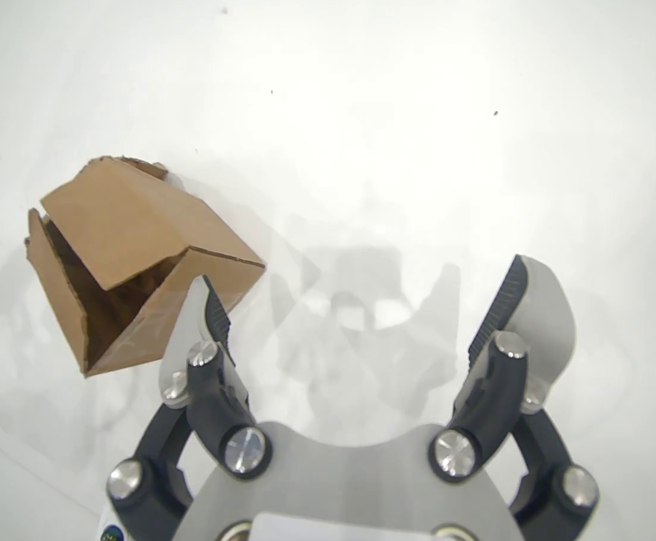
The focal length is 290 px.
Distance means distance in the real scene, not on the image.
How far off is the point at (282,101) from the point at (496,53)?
0.161 meters
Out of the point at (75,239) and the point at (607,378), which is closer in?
The point at (75,239)
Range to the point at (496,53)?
0.189 meters
